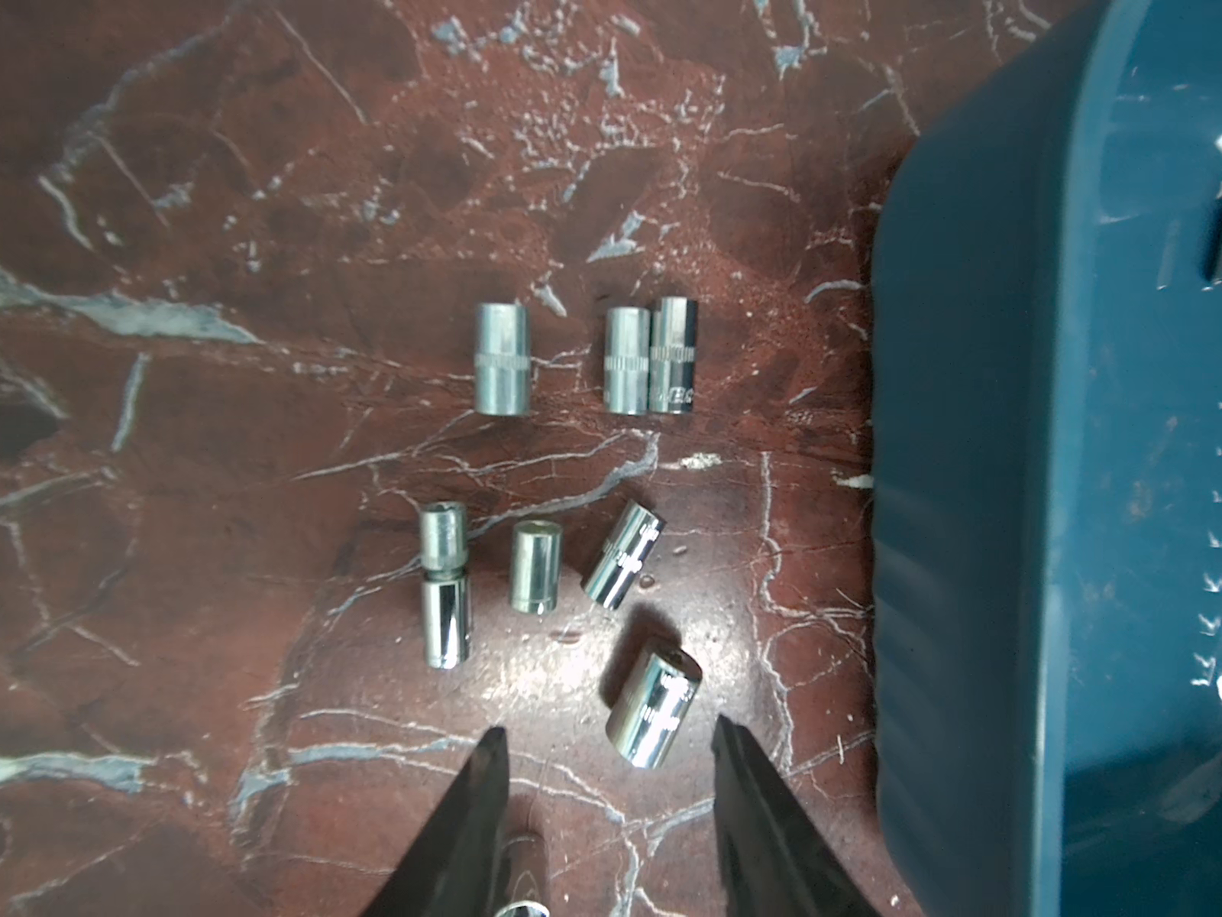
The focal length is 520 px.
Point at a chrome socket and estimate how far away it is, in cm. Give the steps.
Location: (633, 536)
Opposite edges: (599, 603), (647, 509)
Size in pixels = √((647 - 599)² + (603 - 509)²) = 106 px
True size ≈ 2.5 cm
Depth = focal length × true size / size in pixels = 520 × 2.5 / 106 = 12.3 cm
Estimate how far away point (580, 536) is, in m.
0.137
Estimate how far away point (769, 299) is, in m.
0.137
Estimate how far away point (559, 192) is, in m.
0.124
